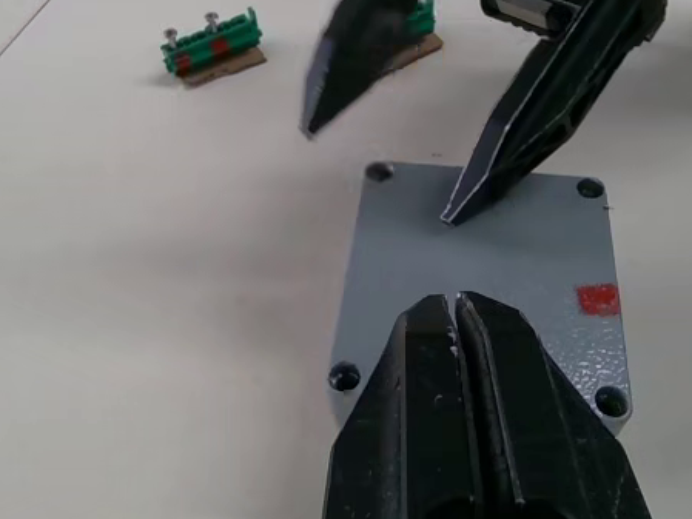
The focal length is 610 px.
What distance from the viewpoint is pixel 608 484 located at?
0.058 m

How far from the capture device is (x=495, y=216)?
0.166 metres

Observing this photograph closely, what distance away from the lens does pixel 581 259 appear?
0.514ft

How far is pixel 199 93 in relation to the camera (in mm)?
298

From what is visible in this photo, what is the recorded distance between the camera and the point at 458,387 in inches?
2.68

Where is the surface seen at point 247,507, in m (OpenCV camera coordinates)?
(-0.030, 0.075, 0.185)

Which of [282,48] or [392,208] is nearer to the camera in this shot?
[392,208]

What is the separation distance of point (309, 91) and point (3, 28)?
0.828ft

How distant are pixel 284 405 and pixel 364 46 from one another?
4.62 inches

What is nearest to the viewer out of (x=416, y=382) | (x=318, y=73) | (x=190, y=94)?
(x=416, y=382)

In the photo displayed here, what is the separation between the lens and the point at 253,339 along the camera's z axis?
0.716ft

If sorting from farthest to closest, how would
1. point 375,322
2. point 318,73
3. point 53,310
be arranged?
point 53,310, point 318,73, point 375,322

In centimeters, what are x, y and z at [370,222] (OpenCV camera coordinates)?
(0.7, -1.0, 16.4)

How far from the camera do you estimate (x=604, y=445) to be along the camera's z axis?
0.203 feet

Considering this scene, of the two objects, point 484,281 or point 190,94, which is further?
point 190,94

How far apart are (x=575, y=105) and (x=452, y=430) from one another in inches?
4.97

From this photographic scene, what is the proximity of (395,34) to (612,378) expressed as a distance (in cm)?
12.2

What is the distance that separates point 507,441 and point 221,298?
180 mm

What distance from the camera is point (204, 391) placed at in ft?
0.684

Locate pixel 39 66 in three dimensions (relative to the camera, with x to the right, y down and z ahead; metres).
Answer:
(-0.156, -0.098, 0.320)

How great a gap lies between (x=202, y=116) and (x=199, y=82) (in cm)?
2.4

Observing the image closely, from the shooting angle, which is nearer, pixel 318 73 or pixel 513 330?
pixel 513 330

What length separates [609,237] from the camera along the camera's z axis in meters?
0.160
